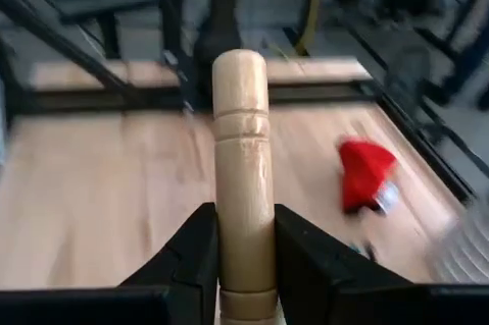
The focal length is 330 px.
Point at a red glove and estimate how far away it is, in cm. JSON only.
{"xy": [364, 174], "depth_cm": 48.6}
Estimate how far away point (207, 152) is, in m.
0.573
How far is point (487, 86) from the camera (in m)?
2.316
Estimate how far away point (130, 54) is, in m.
2.465
